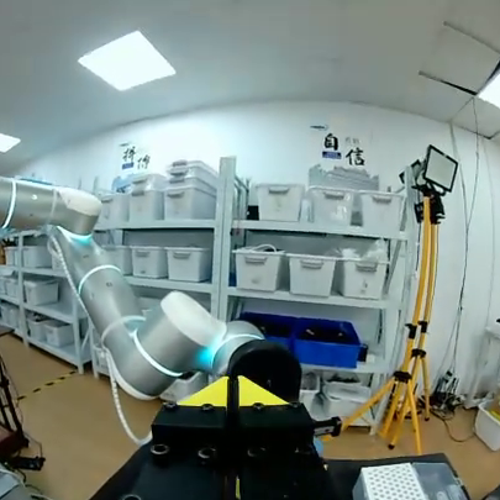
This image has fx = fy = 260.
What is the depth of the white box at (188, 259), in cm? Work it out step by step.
Physical size ≈ 22.5 cm
Endpoints: (188, 247), (188, 280)
Size in the image = 280 - 247 = 33 px
Depth = focal length × physical size / size in the image = 260 × 22.5 / 33 = 177.3 cm
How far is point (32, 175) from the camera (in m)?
2.866
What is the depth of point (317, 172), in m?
1.897
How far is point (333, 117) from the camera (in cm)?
181.0
